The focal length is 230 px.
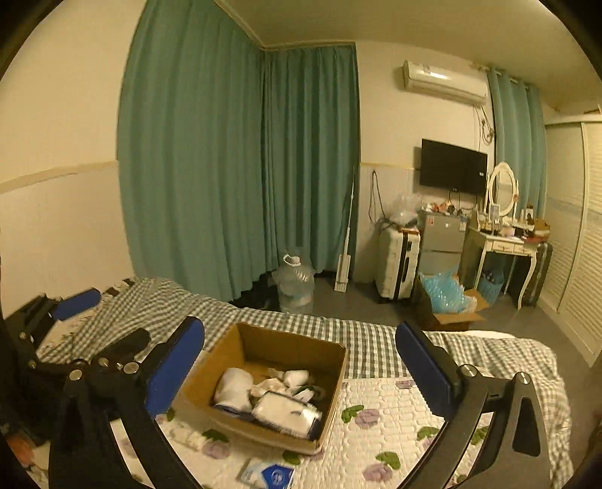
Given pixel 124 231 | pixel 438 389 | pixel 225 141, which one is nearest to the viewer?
pixel 438 389

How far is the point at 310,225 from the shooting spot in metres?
2.272

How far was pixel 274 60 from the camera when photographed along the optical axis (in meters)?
1.723

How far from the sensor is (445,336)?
0.511 m

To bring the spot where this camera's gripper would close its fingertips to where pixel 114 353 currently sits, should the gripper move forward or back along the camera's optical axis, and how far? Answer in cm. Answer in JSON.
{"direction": "back", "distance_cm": 2.7}

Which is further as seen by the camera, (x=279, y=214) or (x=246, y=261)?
(x=279, y=214)

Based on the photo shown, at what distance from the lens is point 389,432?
291 mm

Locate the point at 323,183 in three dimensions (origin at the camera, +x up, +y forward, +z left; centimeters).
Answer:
(64.1, 208.5, -19.9)

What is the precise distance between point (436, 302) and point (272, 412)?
4.738ft

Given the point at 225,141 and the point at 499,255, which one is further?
the point at 499,255

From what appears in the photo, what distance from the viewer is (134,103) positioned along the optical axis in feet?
2.065

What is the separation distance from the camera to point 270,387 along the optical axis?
33.2 cm

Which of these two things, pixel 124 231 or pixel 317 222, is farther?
pixel 317 222

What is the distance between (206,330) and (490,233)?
2.171 m

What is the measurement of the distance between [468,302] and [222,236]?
1.787 metres

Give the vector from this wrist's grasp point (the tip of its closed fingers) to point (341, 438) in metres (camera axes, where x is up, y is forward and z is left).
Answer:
(-0.283, 0.171, -0.068)

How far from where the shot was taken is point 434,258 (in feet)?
5.396

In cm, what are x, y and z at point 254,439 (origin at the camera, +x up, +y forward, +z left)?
(-30.0, 27.6, 7.6)

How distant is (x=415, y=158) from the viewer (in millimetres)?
1786

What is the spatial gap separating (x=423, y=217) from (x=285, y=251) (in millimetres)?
1345

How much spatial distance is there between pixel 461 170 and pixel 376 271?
126.9 cm

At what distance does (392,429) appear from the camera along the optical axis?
0.296 meters

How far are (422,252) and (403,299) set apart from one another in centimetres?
45.2

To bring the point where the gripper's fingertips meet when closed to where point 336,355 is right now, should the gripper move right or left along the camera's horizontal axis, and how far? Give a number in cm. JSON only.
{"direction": "right", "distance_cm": 6.1}

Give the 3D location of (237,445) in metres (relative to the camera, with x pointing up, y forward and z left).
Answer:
(-0.334, 0.285, 0.110)

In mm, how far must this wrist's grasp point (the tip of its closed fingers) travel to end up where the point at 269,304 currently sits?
1756

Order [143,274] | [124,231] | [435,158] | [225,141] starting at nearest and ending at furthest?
[124,231] < [143,274] < [225,141] < [435,158]
